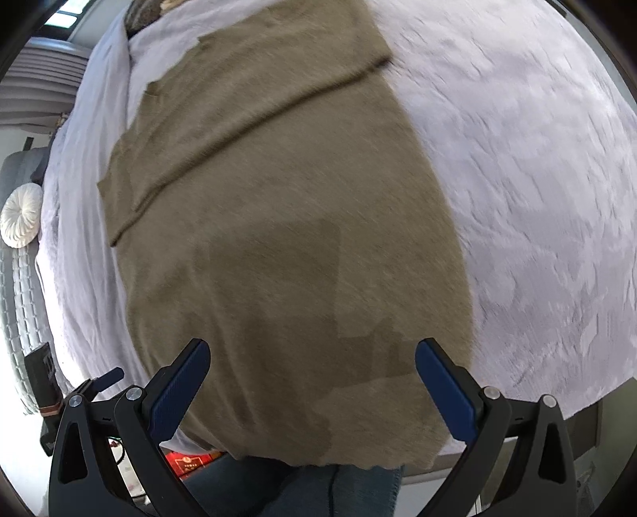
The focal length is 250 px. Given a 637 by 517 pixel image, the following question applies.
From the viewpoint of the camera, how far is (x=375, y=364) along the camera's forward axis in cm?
15.8

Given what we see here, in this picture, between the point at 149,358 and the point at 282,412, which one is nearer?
the point at 282,412

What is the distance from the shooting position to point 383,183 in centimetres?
15.1

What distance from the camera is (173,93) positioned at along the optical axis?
233mm

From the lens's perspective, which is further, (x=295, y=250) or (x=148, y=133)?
(x=148, y=133)

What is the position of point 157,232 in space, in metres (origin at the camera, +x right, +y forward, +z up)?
(-0.190, 0.253, 0.048)

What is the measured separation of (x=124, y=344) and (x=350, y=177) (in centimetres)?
47.2

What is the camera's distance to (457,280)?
0.441 feet

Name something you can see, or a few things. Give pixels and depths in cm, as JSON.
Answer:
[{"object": "sweater", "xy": [279, 302], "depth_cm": 18.4}]

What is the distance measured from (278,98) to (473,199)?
6.91 inches

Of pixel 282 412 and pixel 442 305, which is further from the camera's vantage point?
pixel 282 412

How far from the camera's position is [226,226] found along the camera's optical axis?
203 mm

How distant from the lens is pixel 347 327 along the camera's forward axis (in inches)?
6.48

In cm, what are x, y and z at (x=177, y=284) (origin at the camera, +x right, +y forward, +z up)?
(-14.6, 23.6, -1.4)

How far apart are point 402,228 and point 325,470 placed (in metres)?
0.32

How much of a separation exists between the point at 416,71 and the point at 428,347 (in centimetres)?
19.8

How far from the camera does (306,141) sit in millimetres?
172

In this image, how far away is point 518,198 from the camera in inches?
4.51
